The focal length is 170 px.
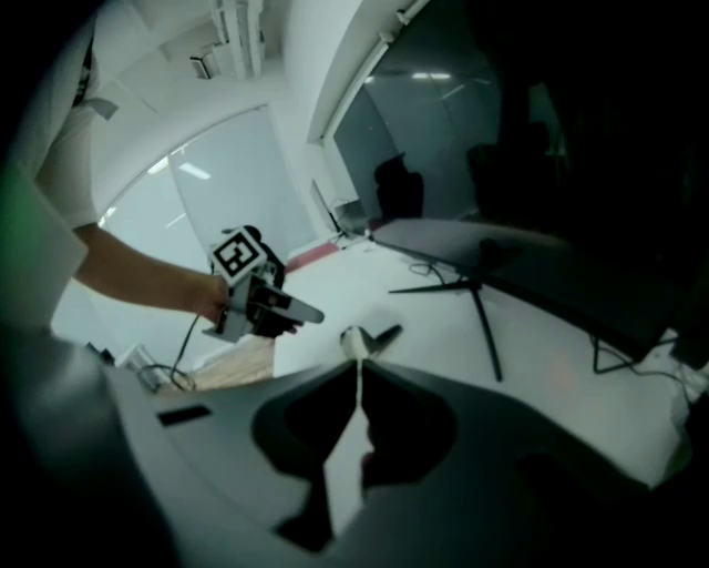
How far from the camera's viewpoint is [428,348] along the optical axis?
27.4 centimetres

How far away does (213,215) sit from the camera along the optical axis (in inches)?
52.62

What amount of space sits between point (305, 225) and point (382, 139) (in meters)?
1.65

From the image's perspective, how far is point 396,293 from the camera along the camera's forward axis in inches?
17.70

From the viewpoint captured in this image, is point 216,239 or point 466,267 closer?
point 466,267

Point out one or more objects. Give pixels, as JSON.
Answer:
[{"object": "clip", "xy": [362, 340]}]

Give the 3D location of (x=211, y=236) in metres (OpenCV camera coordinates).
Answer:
(-1.554, -0.445, 1.386)

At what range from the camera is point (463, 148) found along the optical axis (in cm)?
14.1

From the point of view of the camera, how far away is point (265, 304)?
221 mm

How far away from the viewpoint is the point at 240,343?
5.916 feet

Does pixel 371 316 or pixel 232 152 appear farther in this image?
pixel 232 152

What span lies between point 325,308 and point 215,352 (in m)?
2.35

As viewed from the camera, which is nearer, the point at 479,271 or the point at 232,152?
the point at 479,271

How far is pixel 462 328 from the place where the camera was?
0.915ft

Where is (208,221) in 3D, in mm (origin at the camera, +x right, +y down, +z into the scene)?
(-1557, -599, 1332)

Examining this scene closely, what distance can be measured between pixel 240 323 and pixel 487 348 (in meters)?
0.38

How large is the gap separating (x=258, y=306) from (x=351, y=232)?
3.903 feet

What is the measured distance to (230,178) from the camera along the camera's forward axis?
4.241ft
